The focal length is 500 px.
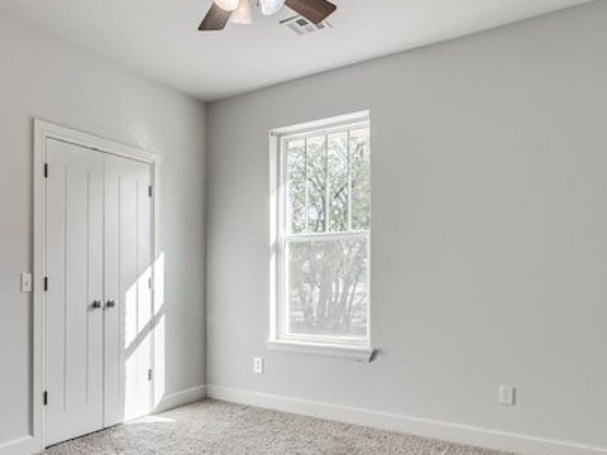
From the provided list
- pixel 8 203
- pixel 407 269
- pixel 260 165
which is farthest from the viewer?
pixel 260 165

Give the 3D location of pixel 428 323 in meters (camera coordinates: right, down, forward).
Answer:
(0.86, 0.67, 3.49)

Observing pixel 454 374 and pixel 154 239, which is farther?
pixel 154 239

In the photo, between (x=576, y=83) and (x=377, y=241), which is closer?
(x=576, y=83)

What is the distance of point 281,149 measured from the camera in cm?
440

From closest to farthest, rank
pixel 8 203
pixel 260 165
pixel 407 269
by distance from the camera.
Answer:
1. pixel 8 203
2. pixel 407 269
3. pixel 260 165

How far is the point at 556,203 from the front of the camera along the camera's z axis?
3.15 metres

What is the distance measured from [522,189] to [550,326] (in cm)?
86

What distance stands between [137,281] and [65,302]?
675 millimetres

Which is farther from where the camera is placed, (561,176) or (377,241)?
(377,241)

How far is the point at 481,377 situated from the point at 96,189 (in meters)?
2.95

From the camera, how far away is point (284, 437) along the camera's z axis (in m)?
3.35

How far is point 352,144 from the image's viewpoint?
4075 millimetres

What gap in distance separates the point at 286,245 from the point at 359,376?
1.25 metres

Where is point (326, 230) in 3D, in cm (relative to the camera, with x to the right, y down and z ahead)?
(18, 3, 410)

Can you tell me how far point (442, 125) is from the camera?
3572 millimetres

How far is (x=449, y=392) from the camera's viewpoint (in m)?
3.37

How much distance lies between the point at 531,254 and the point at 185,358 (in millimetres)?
2847

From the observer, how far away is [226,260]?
176 inches

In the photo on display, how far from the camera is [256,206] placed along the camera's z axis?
4355mm

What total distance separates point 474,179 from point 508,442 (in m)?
1.70

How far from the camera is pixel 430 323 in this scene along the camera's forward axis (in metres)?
3.48

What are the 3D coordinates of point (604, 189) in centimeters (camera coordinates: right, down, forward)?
(173, -20, 302)
